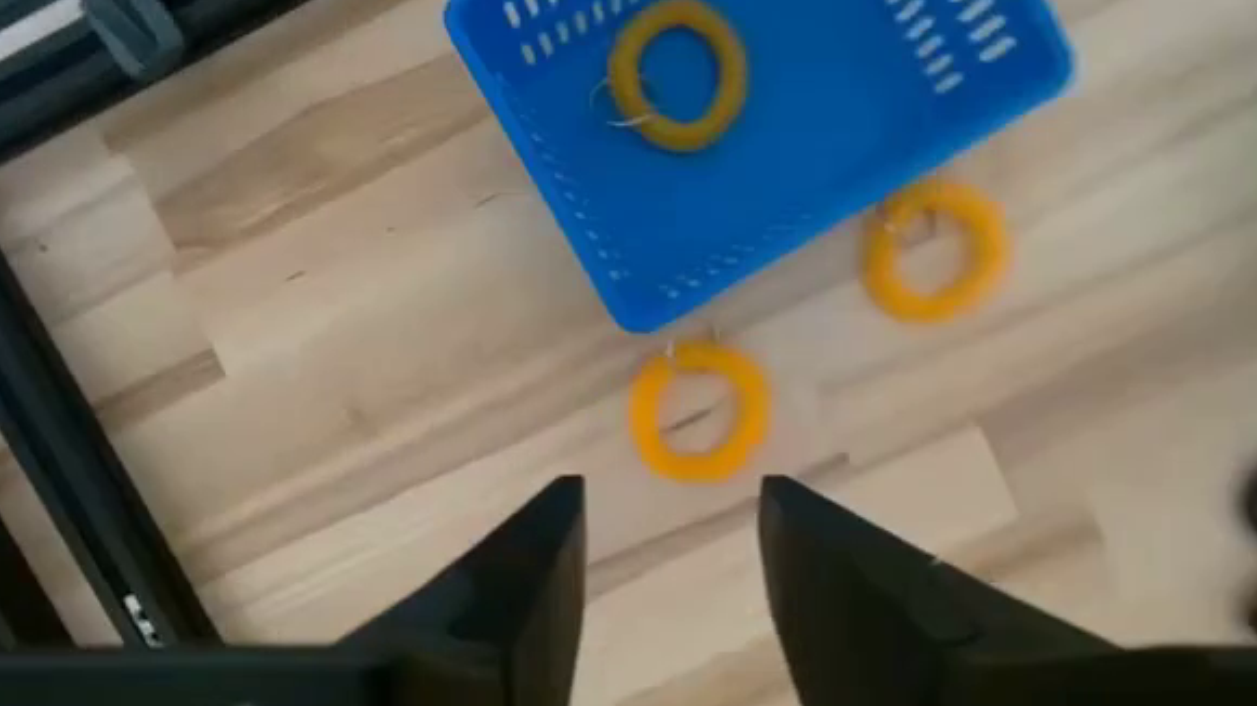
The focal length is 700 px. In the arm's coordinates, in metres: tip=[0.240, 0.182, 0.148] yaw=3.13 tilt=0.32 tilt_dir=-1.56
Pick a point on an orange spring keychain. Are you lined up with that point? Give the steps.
Orange spring keychain: at (698, 410)
Going straight down, the gripper lands at: (643, 429)
Offset right in the image ≈ 0.021 m
Offset up in the image ≈ 0.007 m
Image right, in the arm's axes = (cos(yaw), sin(yaw)) = (cos(3.13), sin(3.13)) = (-1.000, 0.012)
Image up, in the arm's axes = (-sin(yaw), cos(yaw)) = (-0.012, -1.000)
Move = offset right · image right + offset up · image up = 0.021 · (-1.000, 0.012) + 0.007 · (-0.012, -1.000) = (-0.021, -0.007) m
Goal = tip + move = (0.240, 0.182) + (-0.021, -0.007) = (0.219, 0.175) m
Distance to move = √((-0.021)² + (-0.007)²) = 0.022 m
Lined up (within 0.02 m)? 0.022 ≥ 0.02, so no
